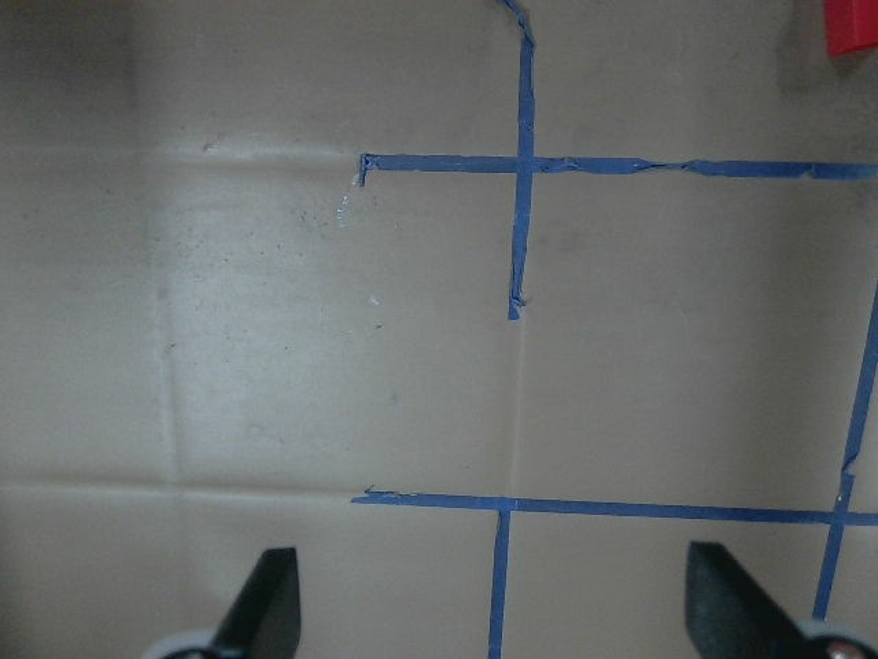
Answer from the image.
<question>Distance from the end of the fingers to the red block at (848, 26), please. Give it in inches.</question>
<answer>~15 inches.</answer>
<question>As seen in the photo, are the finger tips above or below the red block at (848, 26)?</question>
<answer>Below.</answer>
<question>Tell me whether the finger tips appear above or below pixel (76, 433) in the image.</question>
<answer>Below.</answer>
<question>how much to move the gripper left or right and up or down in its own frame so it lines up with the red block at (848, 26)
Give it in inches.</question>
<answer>9 inches right, then 8 inches up.</answer>
